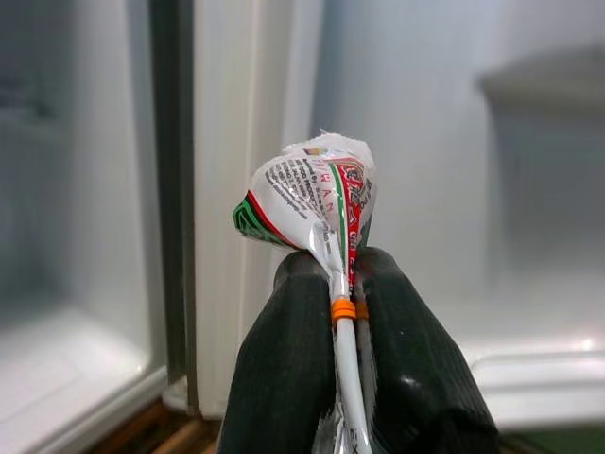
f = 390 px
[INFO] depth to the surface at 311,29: 196 mm
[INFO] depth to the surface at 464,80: 216 mm
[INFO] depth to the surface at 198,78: 175 mm
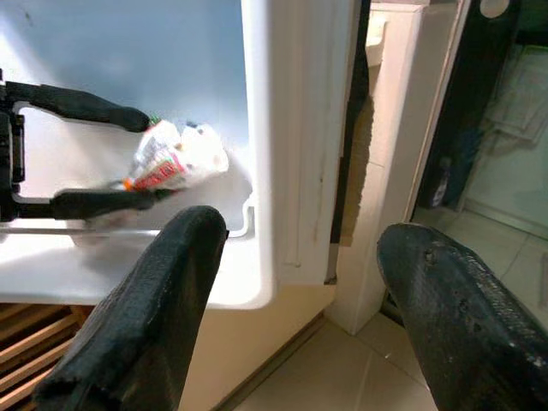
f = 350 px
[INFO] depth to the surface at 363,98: 229 mm
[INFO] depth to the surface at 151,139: 224 mm
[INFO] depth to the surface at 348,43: 191 mm
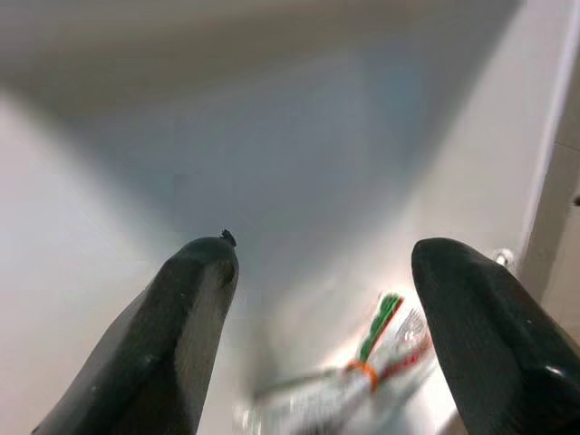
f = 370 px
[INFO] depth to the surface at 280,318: 223 mm
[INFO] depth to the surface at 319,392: 225 mm
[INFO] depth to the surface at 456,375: 77 mm
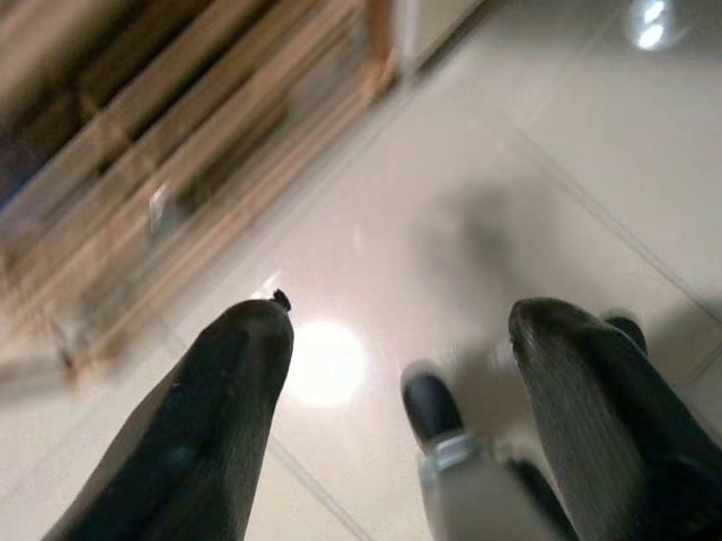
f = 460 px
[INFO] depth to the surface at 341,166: 683 mm
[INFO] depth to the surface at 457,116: 688 mm
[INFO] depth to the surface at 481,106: 690 mm
